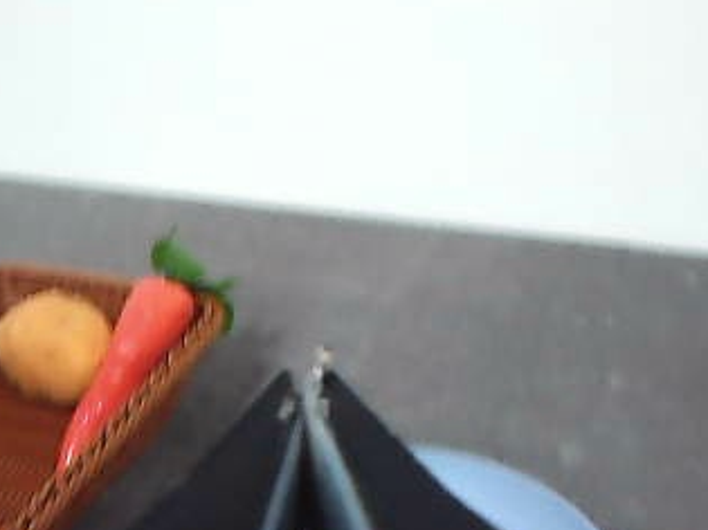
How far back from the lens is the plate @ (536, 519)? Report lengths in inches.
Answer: 20.5 in.
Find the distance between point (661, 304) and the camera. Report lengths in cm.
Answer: 72.1 cm.
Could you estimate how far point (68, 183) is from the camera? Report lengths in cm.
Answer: 95.1 cm.
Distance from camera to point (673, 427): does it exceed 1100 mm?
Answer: No.
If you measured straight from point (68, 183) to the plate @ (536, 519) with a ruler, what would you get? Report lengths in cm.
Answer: 59.8 cm.
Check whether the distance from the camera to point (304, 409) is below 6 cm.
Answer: No.
